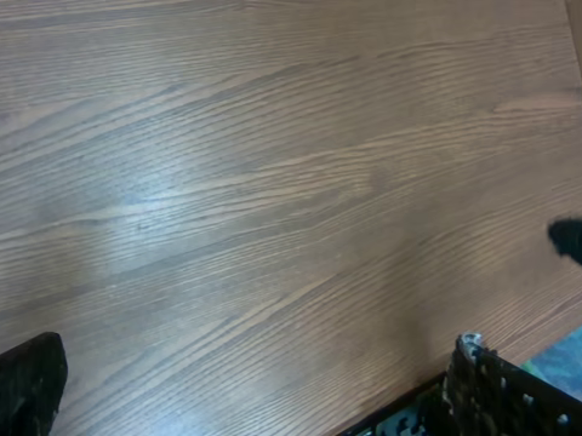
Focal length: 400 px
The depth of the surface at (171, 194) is four hundred forty-seven millimetres.
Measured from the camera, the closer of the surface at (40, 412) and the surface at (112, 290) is the surface at (40, 412).
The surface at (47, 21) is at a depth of three hundred ninety-eight millimetres.
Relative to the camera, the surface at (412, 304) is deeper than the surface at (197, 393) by one hundred forty-three millimetres.
